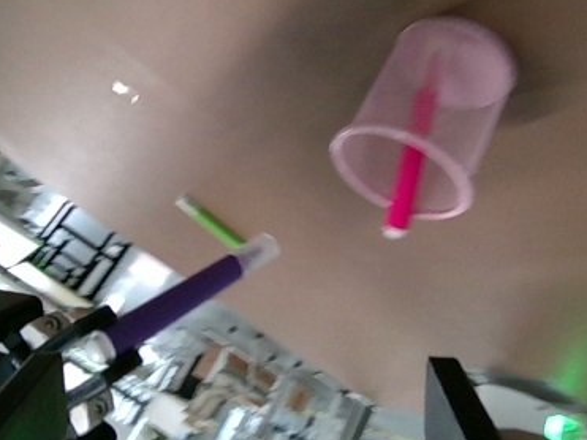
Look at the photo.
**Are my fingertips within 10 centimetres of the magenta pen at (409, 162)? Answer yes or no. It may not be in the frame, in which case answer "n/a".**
no

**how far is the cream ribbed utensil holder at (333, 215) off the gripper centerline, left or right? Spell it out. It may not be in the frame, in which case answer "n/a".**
n/a

